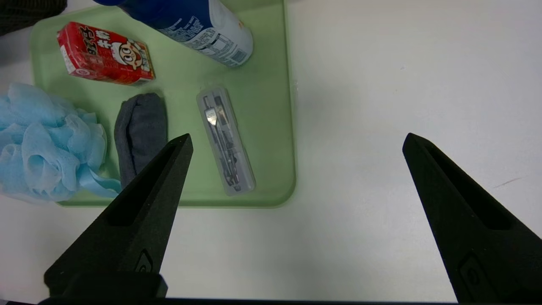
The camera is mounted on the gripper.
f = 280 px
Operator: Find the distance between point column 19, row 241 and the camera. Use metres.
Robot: Roughly 0.448 m from the viewpoint.
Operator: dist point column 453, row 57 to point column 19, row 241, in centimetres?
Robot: Just about 66.3 cm.
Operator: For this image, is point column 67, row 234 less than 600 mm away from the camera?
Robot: Yes.
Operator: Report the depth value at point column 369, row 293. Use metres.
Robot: Close to 0.298 m.
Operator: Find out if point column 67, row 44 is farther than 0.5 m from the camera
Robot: No.
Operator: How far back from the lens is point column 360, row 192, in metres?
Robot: 0.293 m from the camera.
